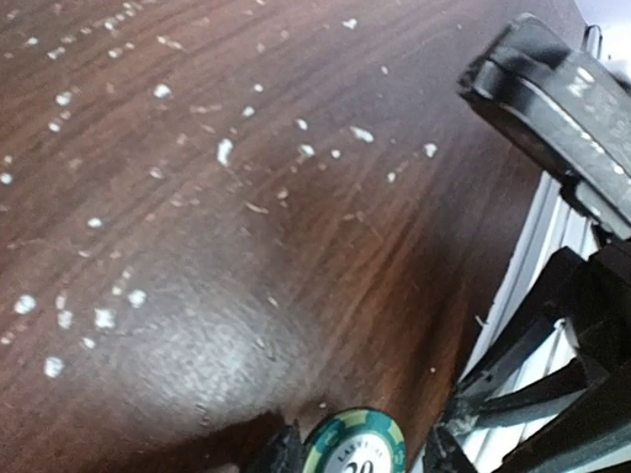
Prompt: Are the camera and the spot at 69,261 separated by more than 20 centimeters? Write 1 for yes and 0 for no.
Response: 0

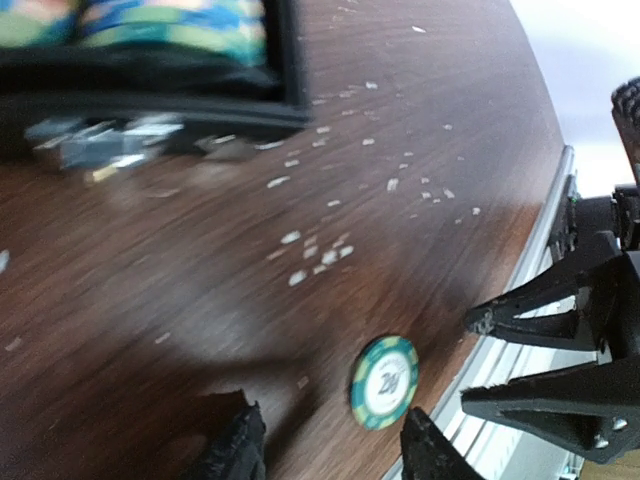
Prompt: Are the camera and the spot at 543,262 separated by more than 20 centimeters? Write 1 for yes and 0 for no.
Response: 1

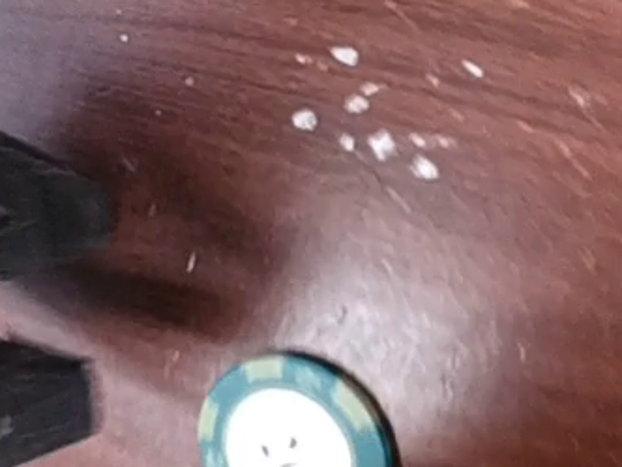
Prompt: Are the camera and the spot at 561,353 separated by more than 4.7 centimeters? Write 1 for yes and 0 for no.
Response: 1

